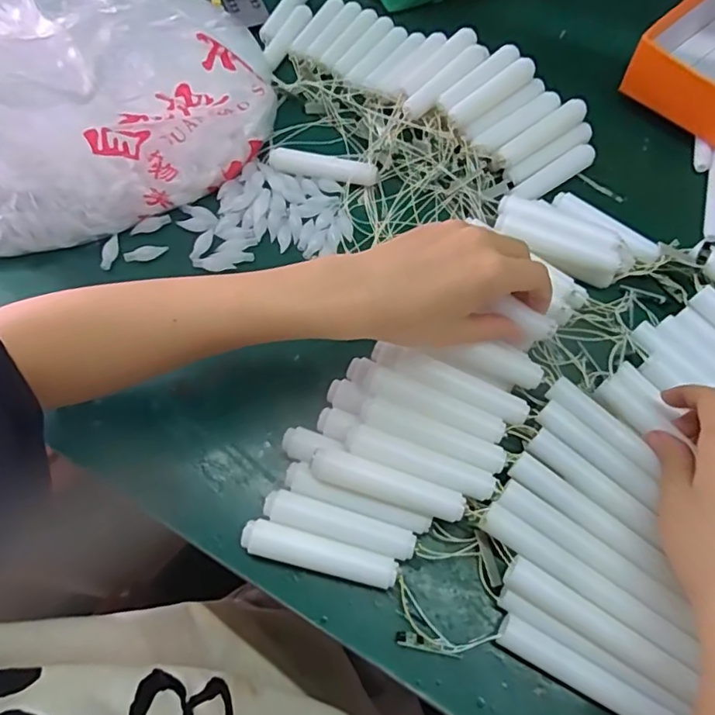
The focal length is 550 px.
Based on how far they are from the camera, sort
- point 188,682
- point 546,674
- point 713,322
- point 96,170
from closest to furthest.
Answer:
point 546,674, point 188,682, point 713,322, point 96,170

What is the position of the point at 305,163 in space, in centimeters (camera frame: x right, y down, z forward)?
(-4.5, -16.5, 46.9)

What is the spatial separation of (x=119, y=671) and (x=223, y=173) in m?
0.359

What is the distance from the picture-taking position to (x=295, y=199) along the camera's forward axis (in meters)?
0.455

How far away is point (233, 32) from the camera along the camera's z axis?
519 millimetres

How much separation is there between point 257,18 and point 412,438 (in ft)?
1.657

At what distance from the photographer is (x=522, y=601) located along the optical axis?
0.295m

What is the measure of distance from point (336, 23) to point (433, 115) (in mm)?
183

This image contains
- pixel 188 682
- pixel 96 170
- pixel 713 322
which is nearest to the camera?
pixel 188 682

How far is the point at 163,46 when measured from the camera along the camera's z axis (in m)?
0.418

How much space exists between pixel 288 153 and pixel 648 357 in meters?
0.323

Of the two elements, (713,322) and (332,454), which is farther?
(713,322)

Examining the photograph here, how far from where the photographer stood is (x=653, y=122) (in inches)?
18.98

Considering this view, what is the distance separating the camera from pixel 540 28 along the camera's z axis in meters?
0.561

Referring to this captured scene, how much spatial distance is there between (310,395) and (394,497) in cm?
9.8

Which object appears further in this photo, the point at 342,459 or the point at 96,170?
the point at 96,170

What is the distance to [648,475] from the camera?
0.310 metres

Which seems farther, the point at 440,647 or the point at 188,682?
the point at 188,682

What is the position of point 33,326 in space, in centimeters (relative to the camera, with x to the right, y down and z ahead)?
(-17.1, -1.7, 29.2)

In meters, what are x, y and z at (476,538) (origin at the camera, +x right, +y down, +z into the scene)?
(0.069, 0.106, 0.322)

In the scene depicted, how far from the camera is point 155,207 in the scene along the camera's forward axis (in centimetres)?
44.5

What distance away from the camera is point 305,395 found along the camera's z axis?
37.8 cm

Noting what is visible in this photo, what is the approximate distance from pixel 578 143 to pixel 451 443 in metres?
0.293
